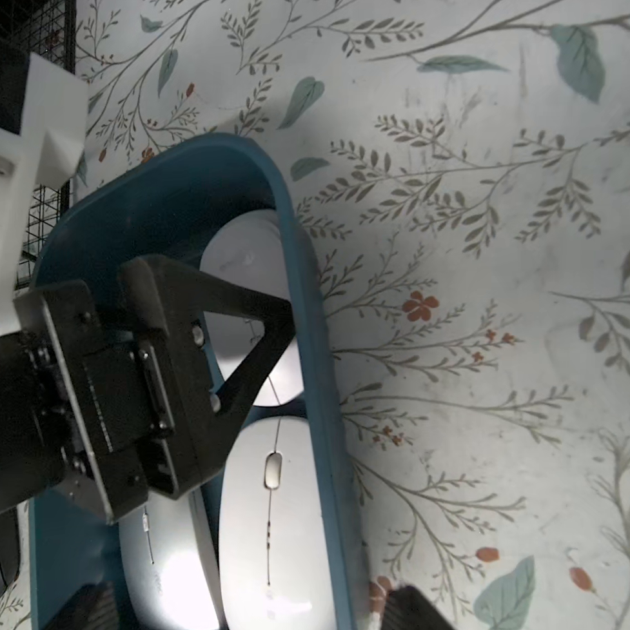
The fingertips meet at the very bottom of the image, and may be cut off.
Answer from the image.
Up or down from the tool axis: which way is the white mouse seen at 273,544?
down
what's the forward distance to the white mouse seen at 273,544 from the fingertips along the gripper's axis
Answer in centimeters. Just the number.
7.8
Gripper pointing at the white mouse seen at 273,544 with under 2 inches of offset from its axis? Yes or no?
No.
